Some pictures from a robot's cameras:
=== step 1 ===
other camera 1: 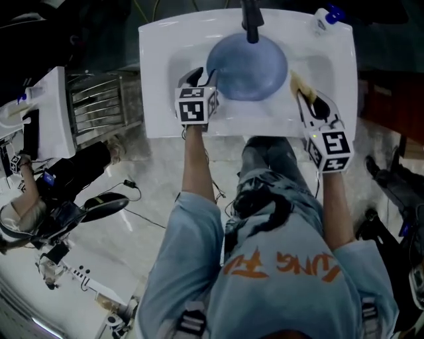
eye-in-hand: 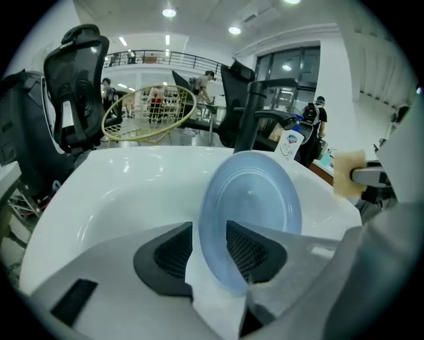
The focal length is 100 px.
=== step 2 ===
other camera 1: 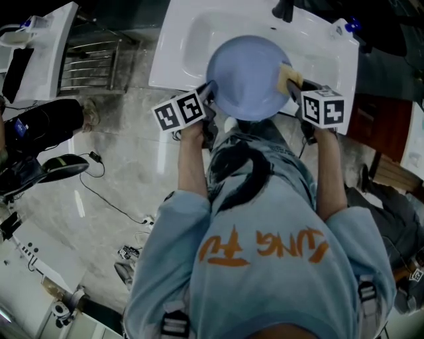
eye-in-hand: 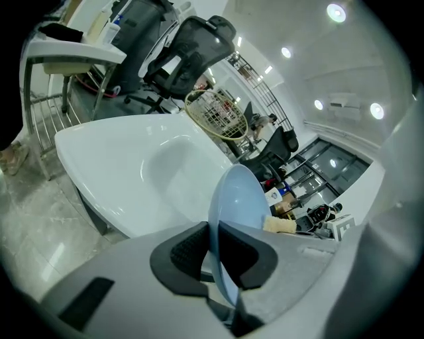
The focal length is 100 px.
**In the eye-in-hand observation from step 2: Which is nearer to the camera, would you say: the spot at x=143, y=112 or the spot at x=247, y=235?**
spot at x=247, y=235

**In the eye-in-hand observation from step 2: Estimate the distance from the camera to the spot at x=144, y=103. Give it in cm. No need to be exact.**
80

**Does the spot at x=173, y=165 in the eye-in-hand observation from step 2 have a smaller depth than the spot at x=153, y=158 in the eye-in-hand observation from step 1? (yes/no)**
No.

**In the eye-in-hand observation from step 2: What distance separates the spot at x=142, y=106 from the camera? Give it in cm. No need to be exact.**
89

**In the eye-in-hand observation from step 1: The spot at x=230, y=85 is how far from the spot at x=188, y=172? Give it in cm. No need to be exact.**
84

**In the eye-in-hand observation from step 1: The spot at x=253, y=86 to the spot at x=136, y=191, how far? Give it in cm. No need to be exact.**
27

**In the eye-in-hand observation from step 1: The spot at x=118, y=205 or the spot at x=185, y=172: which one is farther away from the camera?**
spot at x=185, y=172

